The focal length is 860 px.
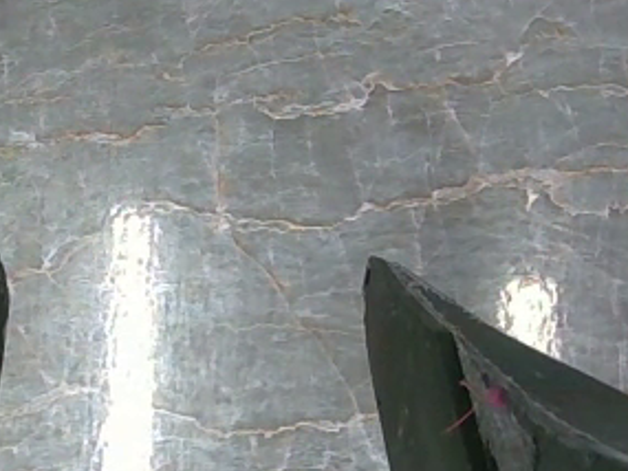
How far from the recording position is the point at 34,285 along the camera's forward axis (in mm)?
312

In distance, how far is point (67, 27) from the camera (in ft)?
1.026

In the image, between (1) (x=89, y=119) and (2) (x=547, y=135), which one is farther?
(1) (x=89, y=119)

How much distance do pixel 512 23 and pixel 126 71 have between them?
136 millimetres

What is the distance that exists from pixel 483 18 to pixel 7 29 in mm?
176

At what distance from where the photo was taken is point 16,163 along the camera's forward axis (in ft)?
1.032

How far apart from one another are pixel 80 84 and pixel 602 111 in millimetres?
181

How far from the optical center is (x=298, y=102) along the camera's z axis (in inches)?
11.85

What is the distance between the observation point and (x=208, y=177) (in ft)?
0.999

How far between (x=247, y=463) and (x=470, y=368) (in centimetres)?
21.4

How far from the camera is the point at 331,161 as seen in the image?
0.981ft

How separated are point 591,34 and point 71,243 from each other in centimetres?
19.3

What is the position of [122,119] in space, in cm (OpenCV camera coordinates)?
(-7.0, -4.3, 30.9)

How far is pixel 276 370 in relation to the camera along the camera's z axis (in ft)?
0.985

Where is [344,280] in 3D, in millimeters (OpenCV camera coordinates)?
(10, 15, 298)

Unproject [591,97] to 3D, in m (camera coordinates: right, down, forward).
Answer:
(0.089, -0.045, 0.289)

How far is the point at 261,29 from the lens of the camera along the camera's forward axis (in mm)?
303

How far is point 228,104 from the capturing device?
0.304 metres

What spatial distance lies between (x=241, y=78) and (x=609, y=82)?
121mm
